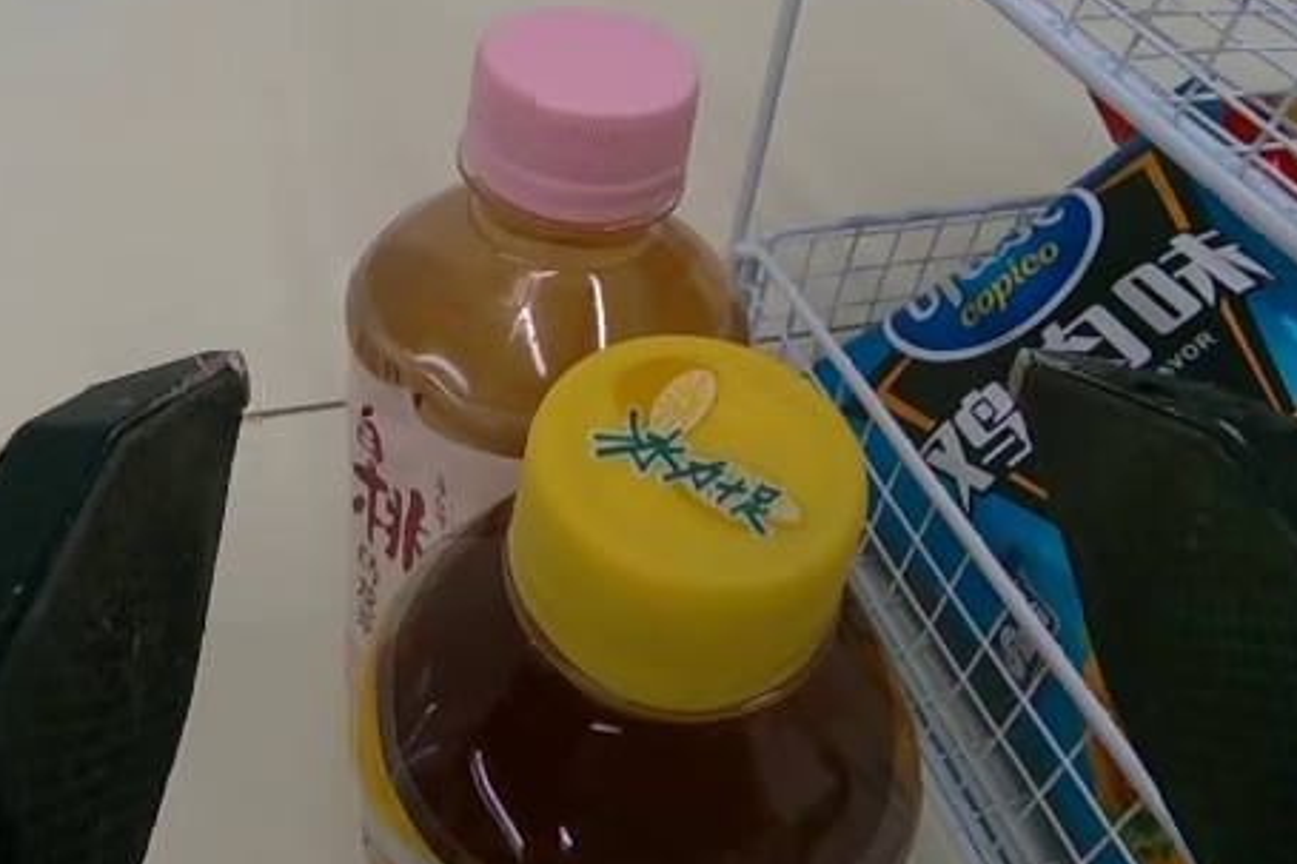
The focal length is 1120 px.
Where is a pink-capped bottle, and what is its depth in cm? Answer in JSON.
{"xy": [551, 258], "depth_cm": 15.0}
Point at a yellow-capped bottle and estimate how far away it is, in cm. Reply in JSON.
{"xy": [639, 742], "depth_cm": 10.0}
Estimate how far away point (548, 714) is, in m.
0.102
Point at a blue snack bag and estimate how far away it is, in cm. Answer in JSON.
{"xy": [1135, 272], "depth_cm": 21.6}
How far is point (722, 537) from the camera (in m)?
0.088
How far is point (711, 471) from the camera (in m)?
0.093
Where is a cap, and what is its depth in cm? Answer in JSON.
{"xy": [691, 500], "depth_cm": 9.1}
